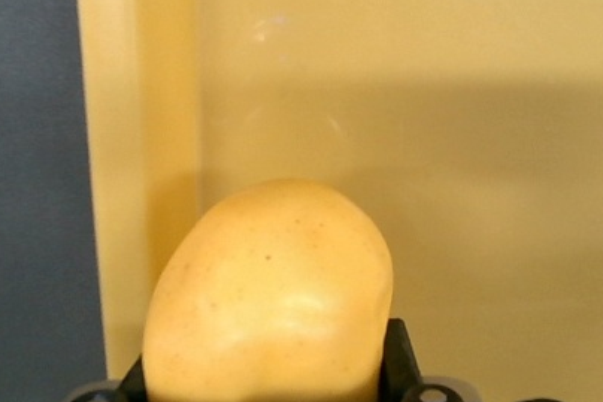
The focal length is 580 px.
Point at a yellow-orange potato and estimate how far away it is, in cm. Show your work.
Location: (272, 307)
Edges: (142, 344), (382, 344)
Span in the image = 382 − 142 = 240 px
Actual span ≈ 5.0 cm
Depth = focal length × actual span / span in the image = 580 × 5.0 / 240 = 12.1 cm
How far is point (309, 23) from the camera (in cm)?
16.8
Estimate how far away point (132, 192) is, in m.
0.155
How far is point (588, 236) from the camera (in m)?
0.190
